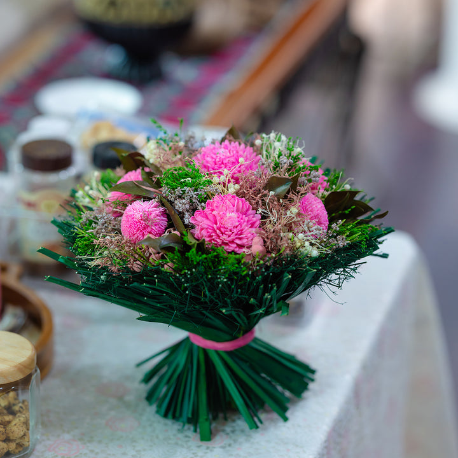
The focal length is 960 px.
Measured in 3D, the distance from point (450, 214) to the white plate seen at (88, 97) is 1119 mm.
Going straight from the pink ribbon seen at (222, 345) to the spice jar seen at (42, 196) covers 326 mm.
The pink ribbon seen at (222, 345) is at a depth of 892 mm.
